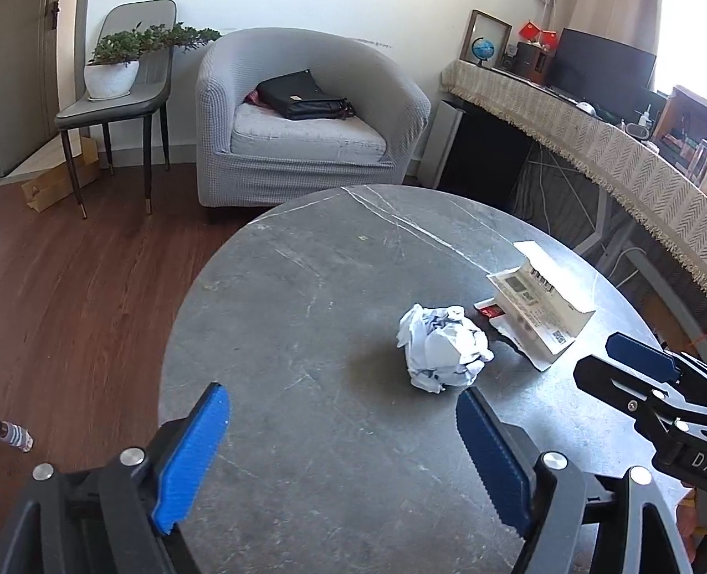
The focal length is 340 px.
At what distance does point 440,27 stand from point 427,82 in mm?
311

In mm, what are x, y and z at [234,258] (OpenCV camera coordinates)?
(-86, -21, 236)

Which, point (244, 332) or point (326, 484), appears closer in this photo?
point (326, 484)

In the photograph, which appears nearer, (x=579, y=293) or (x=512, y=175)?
(x=579, y=293)

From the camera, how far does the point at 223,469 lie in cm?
13.1

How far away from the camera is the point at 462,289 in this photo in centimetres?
26.7

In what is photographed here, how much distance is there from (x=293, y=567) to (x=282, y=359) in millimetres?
111

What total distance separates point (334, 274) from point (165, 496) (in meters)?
0.200

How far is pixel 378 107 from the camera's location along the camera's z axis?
1.043 meters

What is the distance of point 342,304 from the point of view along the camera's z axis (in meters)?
0.226

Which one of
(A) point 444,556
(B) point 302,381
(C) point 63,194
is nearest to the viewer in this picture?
(A) point 444,556

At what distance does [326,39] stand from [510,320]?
54.82 inches

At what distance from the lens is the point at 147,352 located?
70.6 cm

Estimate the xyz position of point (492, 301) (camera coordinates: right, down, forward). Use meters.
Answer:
(0.115, 0.011, 0.264)

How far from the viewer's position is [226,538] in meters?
0.108

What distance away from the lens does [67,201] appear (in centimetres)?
106.7

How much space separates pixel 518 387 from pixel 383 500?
123 millimetres

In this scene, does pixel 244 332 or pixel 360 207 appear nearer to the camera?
pixel 244 332

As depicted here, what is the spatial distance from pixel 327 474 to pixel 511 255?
0.285 meters

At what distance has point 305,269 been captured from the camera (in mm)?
244

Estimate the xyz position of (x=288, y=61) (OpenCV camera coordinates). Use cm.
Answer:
(-25.3, -91.6, 114.2)

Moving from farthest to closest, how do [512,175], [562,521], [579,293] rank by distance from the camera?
[512,175]
[579,293]
[562,521]

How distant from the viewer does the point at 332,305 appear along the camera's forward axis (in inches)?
8.78
